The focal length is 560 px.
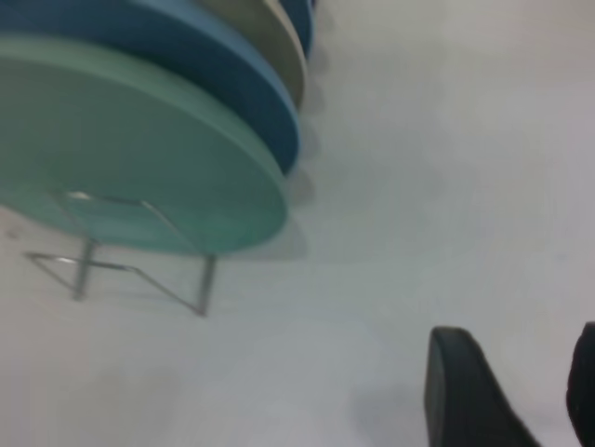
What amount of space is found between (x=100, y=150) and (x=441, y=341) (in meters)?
0.21

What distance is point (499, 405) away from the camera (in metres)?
0.09

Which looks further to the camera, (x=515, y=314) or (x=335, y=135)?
(x=335, y=135)

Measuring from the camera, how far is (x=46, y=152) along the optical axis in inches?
11.47

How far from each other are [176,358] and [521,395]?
8.49 inches

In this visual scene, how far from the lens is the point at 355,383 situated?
0.35 meters

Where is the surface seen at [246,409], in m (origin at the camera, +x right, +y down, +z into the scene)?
(-0.028, 0.112, 0.352)

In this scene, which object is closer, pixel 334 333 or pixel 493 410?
pixel 493 410

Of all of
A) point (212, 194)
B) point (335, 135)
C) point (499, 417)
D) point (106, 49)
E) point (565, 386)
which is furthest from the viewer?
point (335, 135)

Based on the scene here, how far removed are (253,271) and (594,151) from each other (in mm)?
258

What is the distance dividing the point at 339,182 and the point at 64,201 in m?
0.18

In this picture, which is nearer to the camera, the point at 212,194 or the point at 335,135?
the point at 212,194

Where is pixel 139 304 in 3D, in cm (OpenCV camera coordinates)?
(-10.2, 5.1, 38.0)

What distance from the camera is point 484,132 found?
1.374ft

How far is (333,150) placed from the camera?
419mm

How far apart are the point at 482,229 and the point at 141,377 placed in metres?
0.25

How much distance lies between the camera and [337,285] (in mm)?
379

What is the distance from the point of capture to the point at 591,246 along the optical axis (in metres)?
0.38

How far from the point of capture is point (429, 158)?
413 millimetres

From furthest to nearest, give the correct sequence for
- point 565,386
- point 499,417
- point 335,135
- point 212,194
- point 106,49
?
point 335,135
point 565,386
point 212,194
point 106,49
point 499,417

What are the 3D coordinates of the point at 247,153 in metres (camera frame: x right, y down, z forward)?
(-0.020, -0.033, 0.248)

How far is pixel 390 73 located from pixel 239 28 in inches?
7.86

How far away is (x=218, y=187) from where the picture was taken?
0.28 metres
